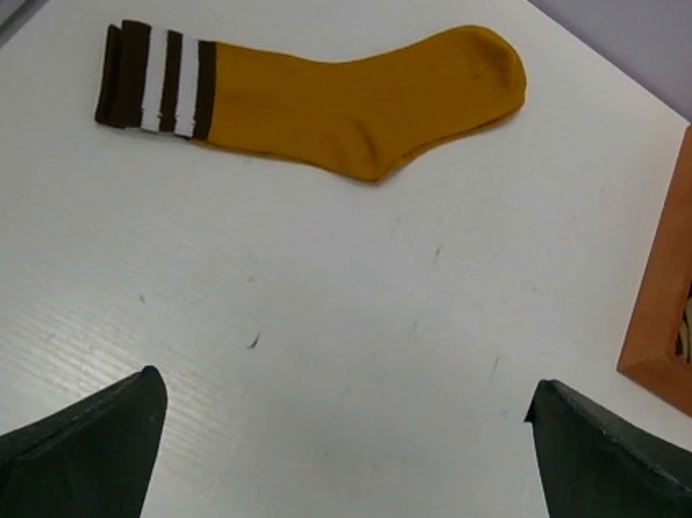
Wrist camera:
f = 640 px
Q1. Splitting the image with a vertical line between the sock at pixel (355, 118) and the striped cuff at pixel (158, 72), is the striped cuff in the right or left part?
A1. left

Q2. Explaining to a person looking back at the camera: is the sock at pixel (355, 118) on their right or left relative to the striped cuff?
A2. left

